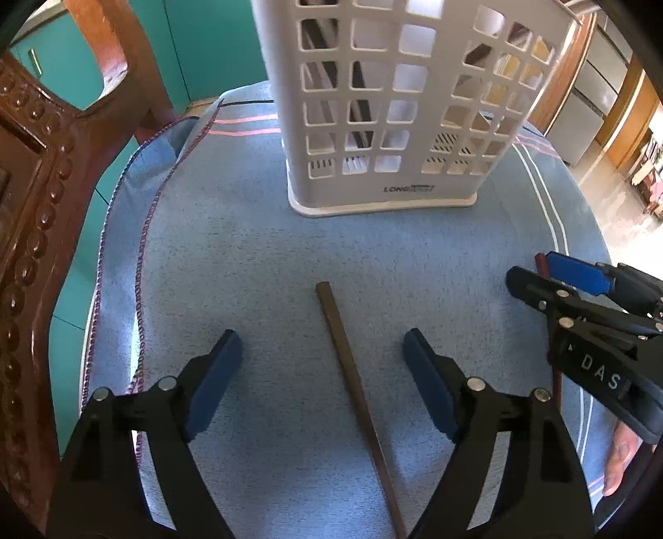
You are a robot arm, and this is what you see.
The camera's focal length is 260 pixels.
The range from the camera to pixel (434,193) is 14.9 centimeters.
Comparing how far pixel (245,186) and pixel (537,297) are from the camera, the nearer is pixel (537,297).
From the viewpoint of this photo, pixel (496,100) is 8.0 centimeters away.
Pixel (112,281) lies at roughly 12.4 centimeters from the camera.
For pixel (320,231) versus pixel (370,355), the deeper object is pixel (320,231).
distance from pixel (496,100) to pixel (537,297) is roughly 10.7 centimeters
